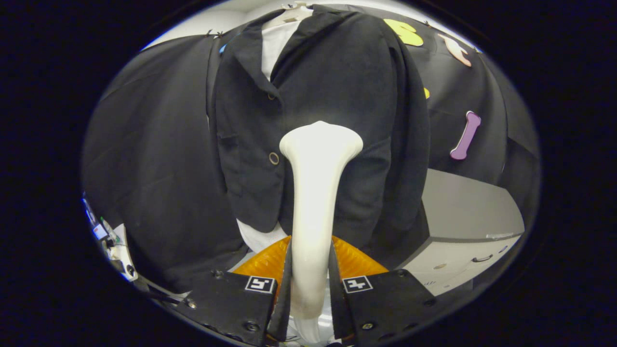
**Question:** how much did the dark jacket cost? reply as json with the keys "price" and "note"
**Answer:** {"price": null, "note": "can't tell the jacket's price from the photo"}

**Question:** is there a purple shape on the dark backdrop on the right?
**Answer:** yes, there is

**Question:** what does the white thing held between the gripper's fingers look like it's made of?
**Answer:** it looks like it's made of smooth white plastic.

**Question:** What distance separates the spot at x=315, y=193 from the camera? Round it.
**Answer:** 13 centimeters

